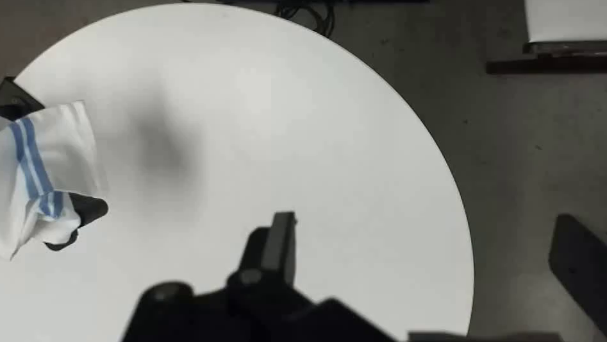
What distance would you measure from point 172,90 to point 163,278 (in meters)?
0.319

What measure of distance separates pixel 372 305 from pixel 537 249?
882mm

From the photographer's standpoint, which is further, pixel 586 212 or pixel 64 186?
pixel 586 212

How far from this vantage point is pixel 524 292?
143.3 centimetres

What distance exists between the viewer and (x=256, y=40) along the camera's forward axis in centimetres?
72.0

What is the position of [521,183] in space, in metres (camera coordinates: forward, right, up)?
(1.372, 0.654, -0.038)

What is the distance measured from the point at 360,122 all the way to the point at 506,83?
819 millimetres

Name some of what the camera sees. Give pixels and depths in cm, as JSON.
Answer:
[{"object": "stand", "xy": [90, 208], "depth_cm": 59.3}]

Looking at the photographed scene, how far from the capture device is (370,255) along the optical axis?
74.5cm

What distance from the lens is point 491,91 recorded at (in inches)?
52.91

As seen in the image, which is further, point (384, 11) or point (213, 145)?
point (384, 11)

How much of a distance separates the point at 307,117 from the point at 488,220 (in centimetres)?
91.4

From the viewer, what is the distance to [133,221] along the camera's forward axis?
0.810 meters

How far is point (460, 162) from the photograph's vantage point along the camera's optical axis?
1.393 metres

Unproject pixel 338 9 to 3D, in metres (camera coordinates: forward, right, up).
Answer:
(1.378, 0.102, 0.471)

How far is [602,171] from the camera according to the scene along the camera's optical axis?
1.328 m

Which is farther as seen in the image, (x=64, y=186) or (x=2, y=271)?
(x=2, y=271)

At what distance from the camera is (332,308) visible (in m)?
0.097
